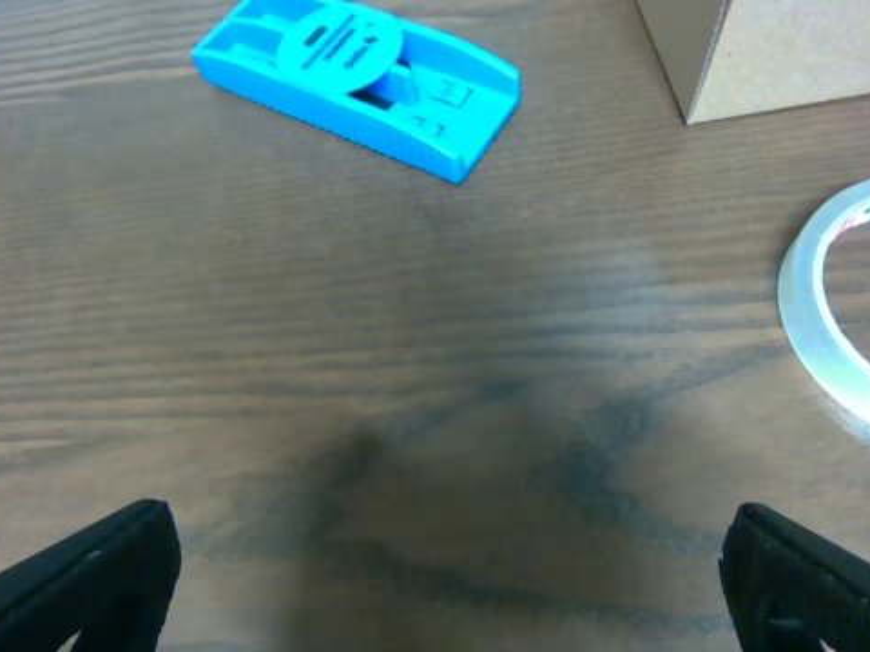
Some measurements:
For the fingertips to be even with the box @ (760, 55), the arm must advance 164mm.
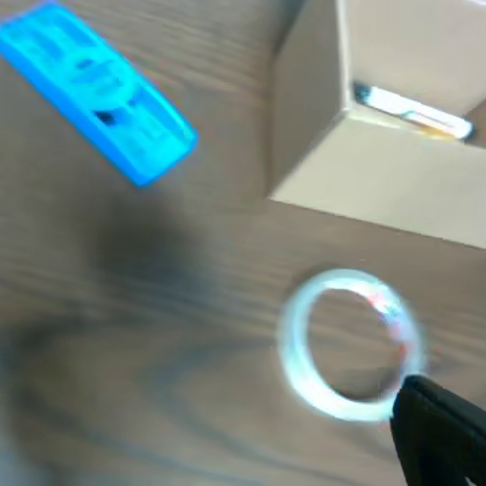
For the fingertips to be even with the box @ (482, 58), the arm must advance 297mm.
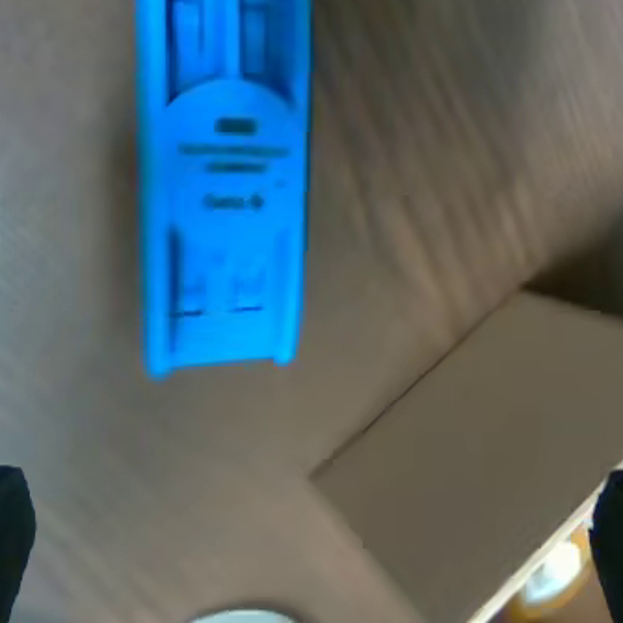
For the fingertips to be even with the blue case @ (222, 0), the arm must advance 132mm.
